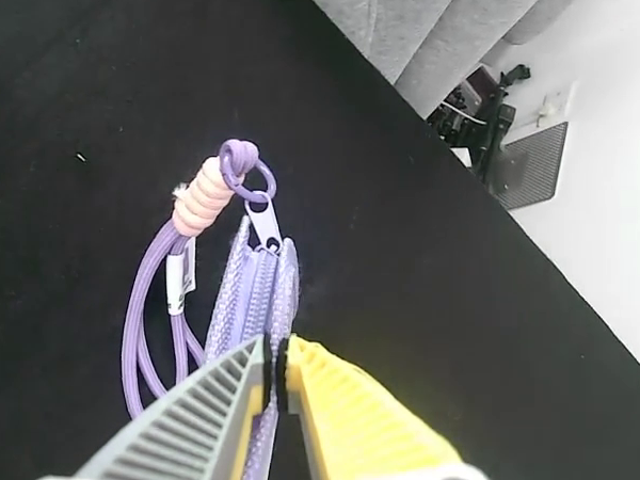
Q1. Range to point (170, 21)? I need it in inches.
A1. About 9.9 inches.

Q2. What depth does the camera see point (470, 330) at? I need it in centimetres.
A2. I'd say 35.0 centimetres.

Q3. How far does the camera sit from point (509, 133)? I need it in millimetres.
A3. Looks like 1239 millimetres.

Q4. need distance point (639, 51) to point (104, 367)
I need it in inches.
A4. About 49.0 inches, straight-line.

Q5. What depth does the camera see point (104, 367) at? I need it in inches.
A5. I'd estimate 8.1 inches.

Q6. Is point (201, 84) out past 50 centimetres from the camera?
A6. No

